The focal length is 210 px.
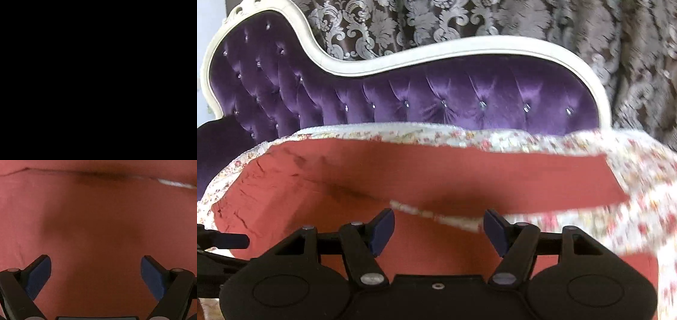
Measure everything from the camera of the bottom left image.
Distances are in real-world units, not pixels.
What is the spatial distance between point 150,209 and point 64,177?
0.458 ft

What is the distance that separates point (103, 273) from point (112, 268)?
0.012m

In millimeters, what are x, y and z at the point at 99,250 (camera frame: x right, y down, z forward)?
(1, 12, 254)

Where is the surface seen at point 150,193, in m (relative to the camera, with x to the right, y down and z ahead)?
(0.073, -0.064, 0.283)

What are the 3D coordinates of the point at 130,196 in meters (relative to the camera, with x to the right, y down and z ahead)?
(0.044, -0.059, 0.282)

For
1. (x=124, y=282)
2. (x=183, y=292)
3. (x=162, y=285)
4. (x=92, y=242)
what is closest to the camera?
(x=183, y=292)

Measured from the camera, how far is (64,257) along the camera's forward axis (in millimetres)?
254

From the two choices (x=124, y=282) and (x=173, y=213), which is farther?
(x=173, y=213)

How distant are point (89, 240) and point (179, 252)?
0.361 ft

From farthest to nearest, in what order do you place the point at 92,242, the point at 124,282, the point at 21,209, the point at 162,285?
the point at 21,209 > the point at 92,242 > the point at 124,282 > the point at 162,285

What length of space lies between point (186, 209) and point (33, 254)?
0.208 m

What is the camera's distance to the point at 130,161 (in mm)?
303

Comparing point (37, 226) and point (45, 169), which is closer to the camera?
point (37, 226)

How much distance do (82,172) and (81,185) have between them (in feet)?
0.084

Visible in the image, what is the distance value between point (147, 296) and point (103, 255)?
70mm

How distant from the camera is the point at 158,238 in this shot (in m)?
0.251

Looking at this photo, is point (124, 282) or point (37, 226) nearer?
point (124, 282)

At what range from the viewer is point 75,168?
0.305m

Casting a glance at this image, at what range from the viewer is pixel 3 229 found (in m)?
0.277

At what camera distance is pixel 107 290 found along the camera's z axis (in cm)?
23.2

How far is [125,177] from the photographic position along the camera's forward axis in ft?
0.990

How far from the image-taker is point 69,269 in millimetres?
247

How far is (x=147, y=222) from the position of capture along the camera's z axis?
262 mm
